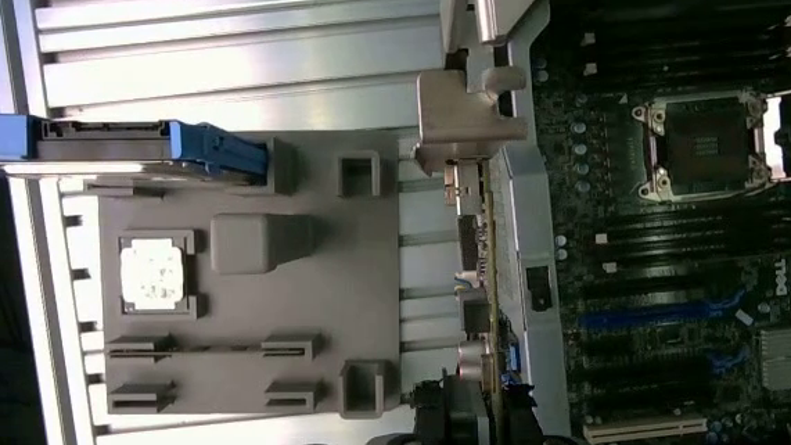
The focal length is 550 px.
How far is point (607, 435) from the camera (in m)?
0.384
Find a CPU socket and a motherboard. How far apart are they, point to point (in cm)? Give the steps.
CPU socket: pixel (703, 147), depth ≈ 38.5 cm
Motherboard: pixel (718, 194), depth ≈ 38.7 cm
Gap in the image plane ≈ 3.5 cm
Depth gap = 38.7 − 38.5 = 0.2 cm
Straight-line distance = √(gap in the image plane² + depth gap²) = √(3.5² + 0.2²) = 3.5 cm
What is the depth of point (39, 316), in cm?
40.2
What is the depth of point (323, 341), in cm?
40.2
